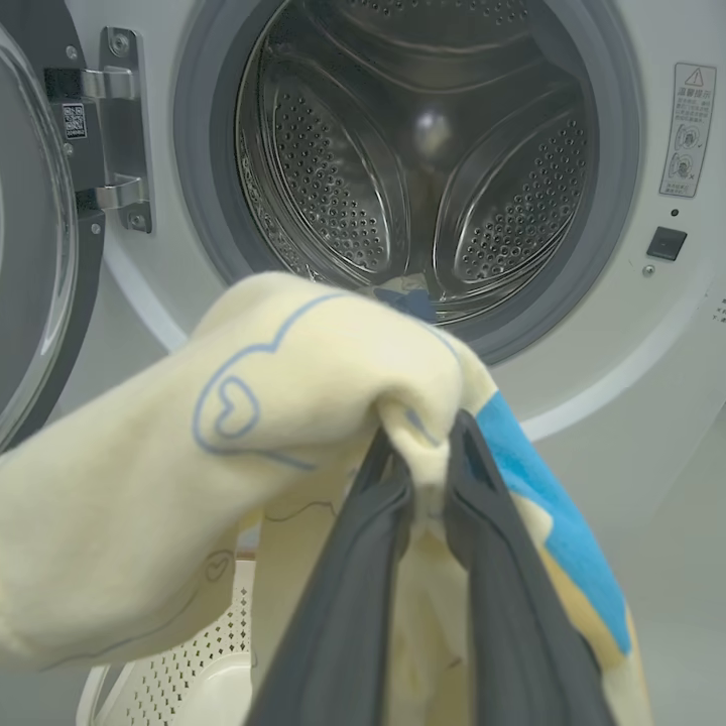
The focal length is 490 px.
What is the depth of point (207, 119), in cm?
34.2
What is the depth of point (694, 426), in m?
0.408
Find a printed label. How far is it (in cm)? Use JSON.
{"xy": [693, 77], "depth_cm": 29.9}
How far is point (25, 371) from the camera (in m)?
0.242
